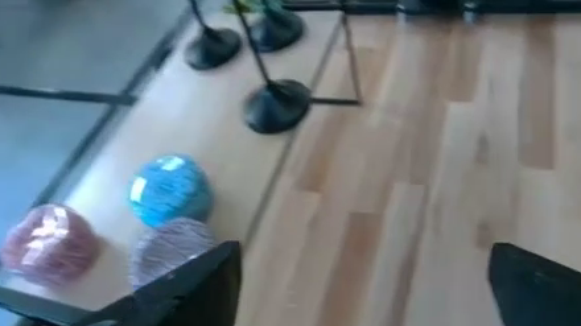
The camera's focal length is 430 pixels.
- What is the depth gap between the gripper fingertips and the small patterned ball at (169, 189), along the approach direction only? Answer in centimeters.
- Approx. 21.4 cm
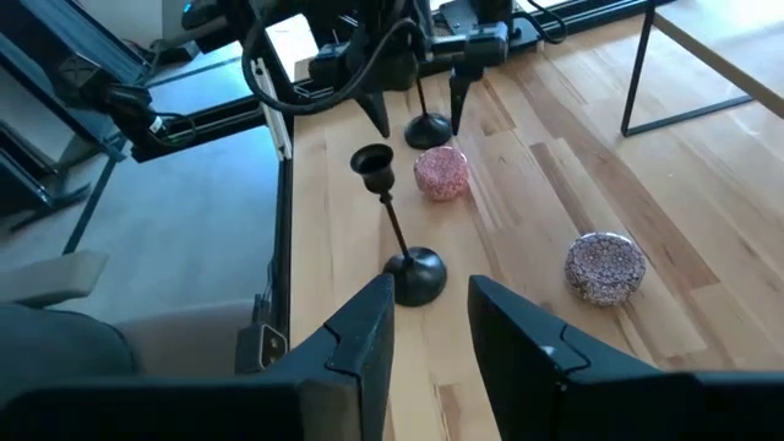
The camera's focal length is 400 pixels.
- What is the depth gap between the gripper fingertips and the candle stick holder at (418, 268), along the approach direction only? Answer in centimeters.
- Approx. 26.0 cm
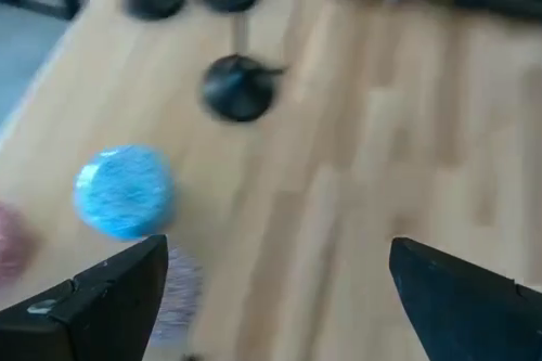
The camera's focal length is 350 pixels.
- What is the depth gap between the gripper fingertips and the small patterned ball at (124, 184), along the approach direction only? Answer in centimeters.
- Approx. 12.0 cm
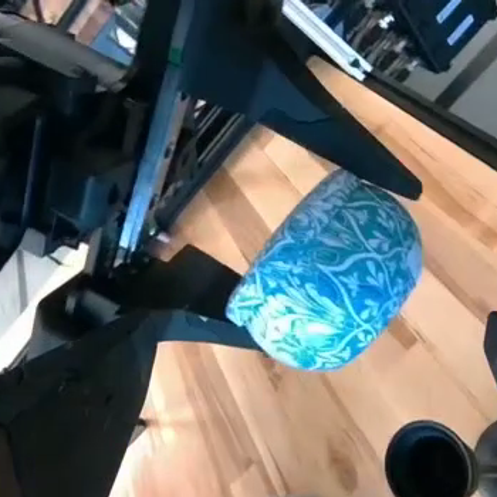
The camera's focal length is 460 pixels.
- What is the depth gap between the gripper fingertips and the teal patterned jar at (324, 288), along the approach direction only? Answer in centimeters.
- Approx. 0.9 cm
